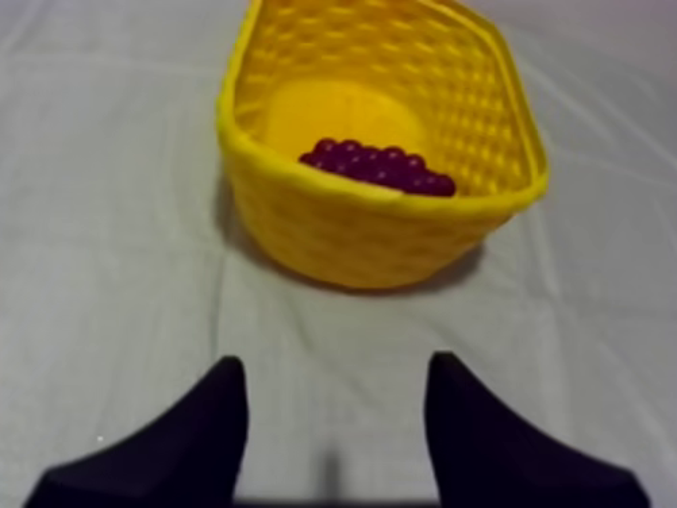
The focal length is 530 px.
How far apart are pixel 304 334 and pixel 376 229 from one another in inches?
3.41

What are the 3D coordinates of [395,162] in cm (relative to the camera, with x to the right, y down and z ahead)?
(3.5, -5.7, 32.4)

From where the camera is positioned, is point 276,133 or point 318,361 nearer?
point 318,361

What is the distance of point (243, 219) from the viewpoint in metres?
0.300

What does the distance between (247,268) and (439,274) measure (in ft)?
0.413

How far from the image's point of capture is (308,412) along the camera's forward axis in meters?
0.277

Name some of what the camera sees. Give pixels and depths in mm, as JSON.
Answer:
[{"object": "yellow basket", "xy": [362, 235], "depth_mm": 257}]

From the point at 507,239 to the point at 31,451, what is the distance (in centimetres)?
34.3

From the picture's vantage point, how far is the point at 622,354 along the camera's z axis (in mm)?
346

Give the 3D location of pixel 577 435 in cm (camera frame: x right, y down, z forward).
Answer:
(15.5, 11.9, 30.4)

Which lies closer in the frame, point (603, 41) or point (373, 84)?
point (373, 84)

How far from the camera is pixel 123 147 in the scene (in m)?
0.342

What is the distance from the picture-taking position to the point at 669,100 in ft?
1.915

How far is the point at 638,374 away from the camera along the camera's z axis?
0.340 metres

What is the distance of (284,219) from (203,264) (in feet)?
0.255

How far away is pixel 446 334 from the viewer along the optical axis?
32.3 centimetres

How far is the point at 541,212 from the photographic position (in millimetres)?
402

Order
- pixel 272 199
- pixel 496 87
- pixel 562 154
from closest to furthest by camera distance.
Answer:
1. pixel 272 199
2. pixel 496 87
3. pixel 562 154
